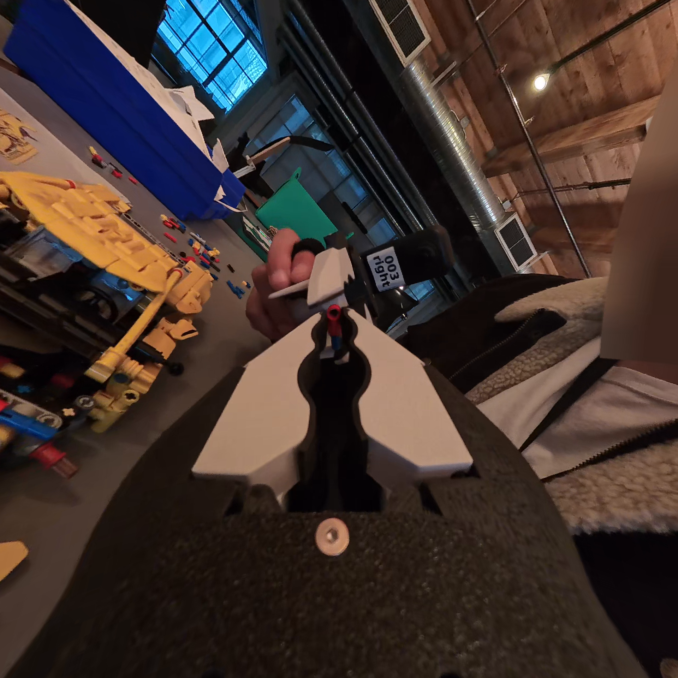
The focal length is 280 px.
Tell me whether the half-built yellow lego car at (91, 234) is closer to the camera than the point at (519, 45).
yep
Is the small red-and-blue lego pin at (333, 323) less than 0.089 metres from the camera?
nope
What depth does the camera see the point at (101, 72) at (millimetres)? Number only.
372
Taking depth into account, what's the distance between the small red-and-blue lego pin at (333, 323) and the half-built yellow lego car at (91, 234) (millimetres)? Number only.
120
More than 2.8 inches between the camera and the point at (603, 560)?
yep
